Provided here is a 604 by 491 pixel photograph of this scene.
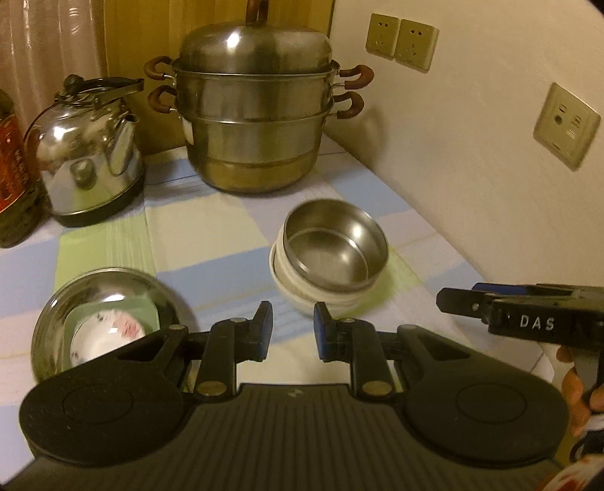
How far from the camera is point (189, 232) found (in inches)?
16.38

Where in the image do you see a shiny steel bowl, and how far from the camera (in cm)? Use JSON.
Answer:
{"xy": [333, 245], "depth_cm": 33.5}

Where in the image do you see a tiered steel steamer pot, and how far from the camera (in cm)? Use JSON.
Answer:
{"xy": [256, 124], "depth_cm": 38.5}

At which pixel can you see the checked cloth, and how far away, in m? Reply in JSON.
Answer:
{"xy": [211, 222], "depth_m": 0.437}

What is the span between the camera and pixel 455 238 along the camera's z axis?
45.4 cm

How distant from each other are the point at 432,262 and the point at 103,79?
2.242 feet

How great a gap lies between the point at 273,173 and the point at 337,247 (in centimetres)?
18.9

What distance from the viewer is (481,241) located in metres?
0.406

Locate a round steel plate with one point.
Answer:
(49, 331)

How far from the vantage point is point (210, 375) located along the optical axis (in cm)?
6.5

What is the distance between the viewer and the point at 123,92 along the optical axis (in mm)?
364

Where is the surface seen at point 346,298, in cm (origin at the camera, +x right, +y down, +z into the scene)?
(5.1, 5.9, 27.4)

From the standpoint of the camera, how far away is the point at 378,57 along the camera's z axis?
1.561ft

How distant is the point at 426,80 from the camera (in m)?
0.403

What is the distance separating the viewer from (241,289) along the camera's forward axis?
1.169 ft

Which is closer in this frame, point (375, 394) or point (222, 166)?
point (375, 394)

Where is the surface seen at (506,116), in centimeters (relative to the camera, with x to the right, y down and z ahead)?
(31.0, -18.0, 29.9)

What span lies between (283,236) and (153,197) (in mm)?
319

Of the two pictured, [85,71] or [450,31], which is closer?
[450,31]

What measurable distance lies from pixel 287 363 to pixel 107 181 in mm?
396
